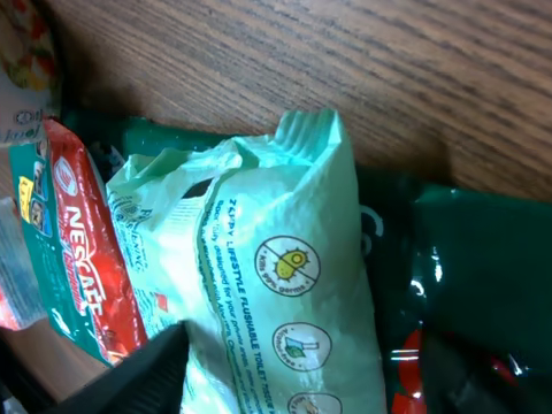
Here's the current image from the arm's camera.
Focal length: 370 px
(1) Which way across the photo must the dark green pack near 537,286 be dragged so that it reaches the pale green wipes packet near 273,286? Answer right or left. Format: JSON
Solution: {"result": "left"}
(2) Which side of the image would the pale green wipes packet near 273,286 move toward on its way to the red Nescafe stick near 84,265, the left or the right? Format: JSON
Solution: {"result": "left"}
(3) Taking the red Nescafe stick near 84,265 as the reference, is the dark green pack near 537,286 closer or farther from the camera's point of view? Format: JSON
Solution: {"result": "closer"}
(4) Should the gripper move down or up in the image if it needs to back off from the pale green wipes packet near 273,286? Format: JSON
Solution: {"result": "down"}
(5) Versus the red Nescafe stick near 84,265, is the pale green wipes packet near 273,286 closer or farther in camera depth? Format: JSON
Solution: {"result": "closer"}
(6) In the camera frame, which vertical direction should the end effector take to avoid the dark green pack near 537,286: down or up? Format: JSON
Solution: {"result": "down"}
